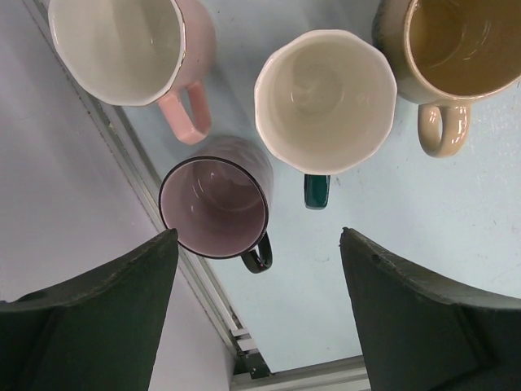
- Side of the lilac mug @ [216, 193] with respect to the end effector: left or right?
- I'd say left.
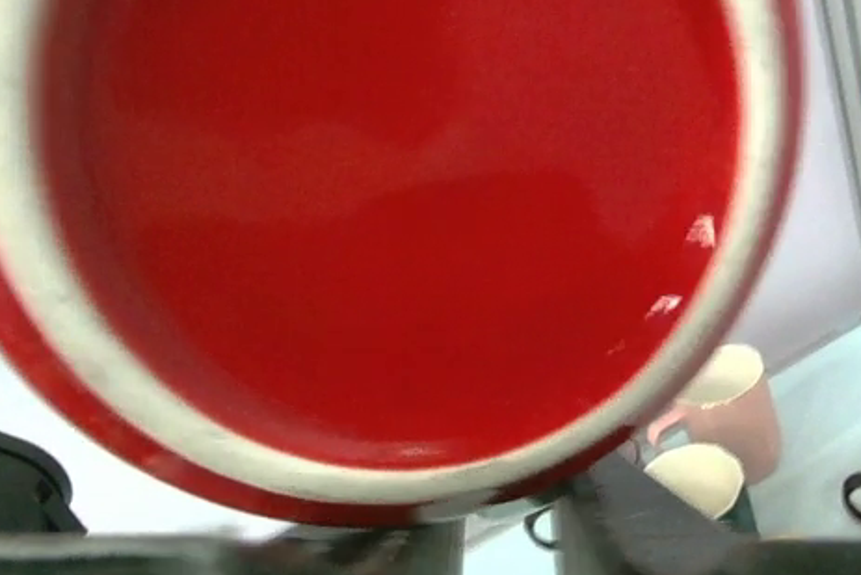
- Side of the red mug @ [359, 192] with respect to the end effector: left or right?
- I'd say left.
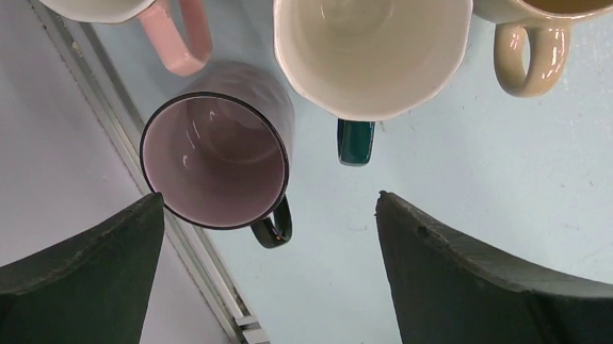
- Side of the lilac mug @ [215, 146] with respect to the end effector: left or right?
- I'd say left.
